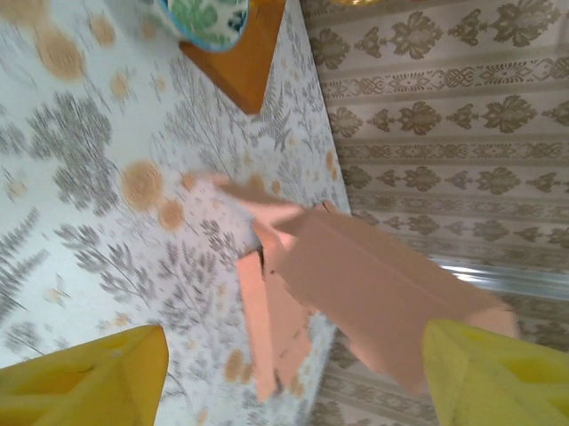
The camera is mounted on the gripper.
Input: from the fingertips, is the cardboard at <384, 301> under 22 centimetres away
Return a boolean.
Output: True
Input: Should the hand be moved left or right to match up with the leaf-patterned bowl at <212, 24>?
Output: With the gripper as reference, the leaf-patterned bowl sits to the left.
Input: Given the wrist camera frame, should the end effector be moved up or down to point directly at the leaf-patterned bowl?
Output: In the camera picture, the vertical way to aim at the leaf-patterned bowl is up.
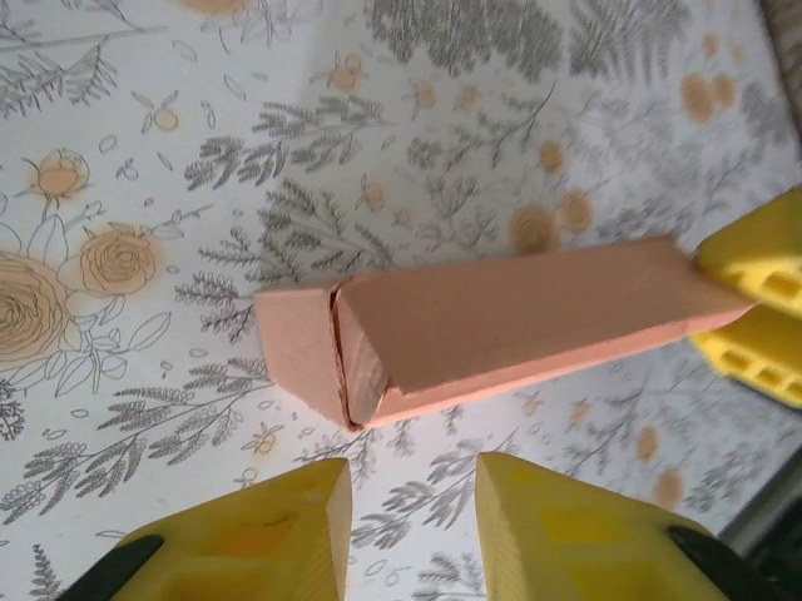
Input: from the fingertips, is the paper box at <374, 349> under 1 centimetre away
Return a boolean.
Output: False
